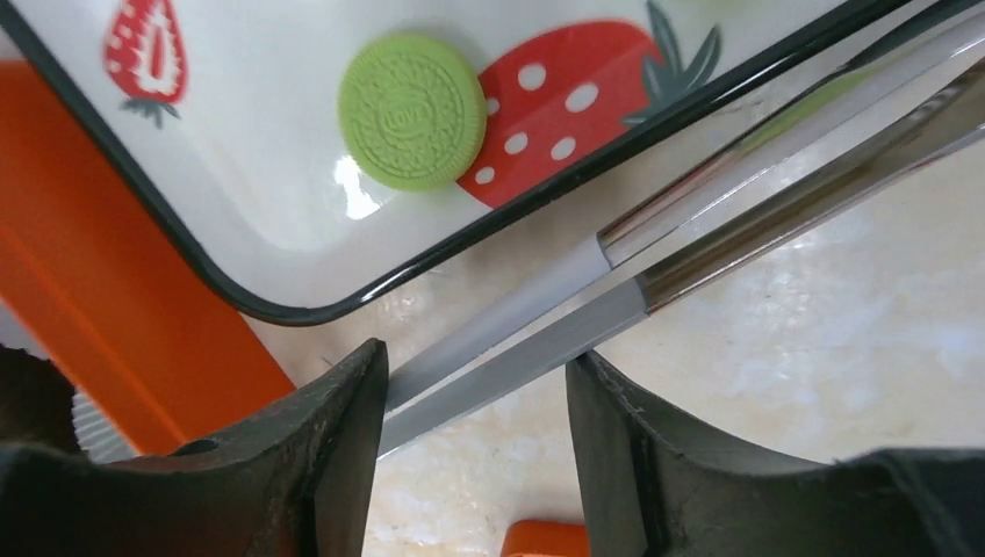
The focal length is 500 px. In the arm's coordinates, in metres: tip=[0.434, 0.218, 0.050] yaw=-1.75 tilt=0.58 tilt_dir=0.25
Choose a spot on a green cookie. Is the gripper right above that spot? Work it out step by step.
Green cookie: at (412, 109)
Where the gripper would land: (479, 350)
Error right in the image ≈ -0.025 m
Error up in the image ≈ 0.067 m
Image right, in the arm's axes = (cos(yaw), sin(yaw)) = (cos(-1.75), sin(-1.75)) = (-0.178, -0.984)
Image up, in the arm's axes = (-sin(yaw), cos(yaw)) = (0.984, -0.178)
Move = error right · image right + error up · image up = -0.025 · (-0.178, -0.984) + 0.067 · (0.984, -0.178) = (0.070, 0.013) m
Goal = tip + move = (0.434, 0.218) + (0.070, 0.013) = (0.504, 0.231) m
Length of the move = √(0.070² + 0.013²) = 0.071 m
Lined up (within 0.02 m)? 0.071 ≥ 0.02, so no
